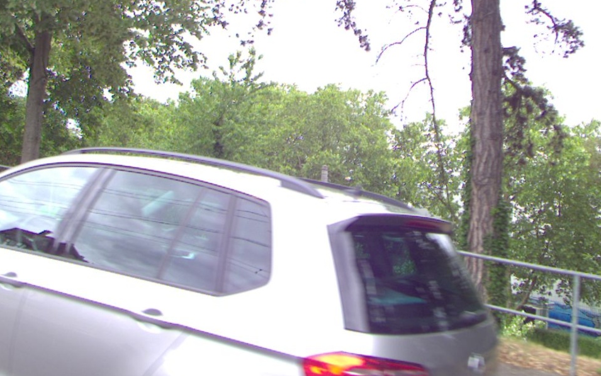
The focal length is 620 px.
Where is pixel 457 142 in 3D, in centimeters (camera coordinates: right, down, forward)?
(1112, -316, 4410)

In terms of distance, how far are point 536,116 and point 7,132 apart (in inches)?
830

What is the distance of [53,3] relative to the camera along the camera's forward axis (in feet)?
30.8

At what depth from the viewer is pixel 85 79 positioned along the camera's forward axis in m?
27.8

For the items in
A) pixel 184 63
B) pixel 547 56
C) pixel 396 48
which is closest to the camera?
pixel 547 56

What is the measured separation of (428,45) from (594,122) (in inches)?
1424

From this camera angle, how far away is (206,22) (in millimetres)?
15499

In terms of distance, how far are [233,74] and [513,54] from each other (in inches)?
579

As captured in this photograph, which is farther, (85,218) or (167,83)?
(167,83)

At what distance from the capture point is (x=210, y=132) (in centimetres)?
2446

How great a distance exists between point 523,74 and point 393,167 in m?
39.2

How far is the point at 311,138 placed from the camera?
5412cm

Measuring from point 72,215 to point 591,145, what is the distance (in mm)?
39333

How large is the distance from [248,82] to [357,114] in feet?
109

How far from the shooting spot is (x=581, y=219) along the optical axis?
3766 cm

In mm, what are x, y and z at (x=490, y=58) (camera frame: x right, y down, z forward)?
(3039, -2003, 9896)

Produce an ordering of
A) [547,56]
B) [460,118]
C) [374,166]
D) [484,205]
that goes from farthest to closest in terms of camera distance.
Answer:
[374,166] → [460,118] → [547,56] → [484,205]

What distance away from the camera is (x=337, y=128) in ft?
189

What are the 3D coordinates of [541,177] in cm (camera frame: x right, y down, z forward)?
(1518, -69, 3916)

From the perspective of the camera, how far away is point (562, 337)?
45.2 meters

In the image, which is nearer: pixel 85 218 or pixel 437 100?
pixel 85 218

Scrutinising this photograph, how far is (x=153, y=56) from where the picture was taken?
14478 millimetres

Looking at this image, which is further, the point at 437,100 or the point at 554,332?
the point at 554,332
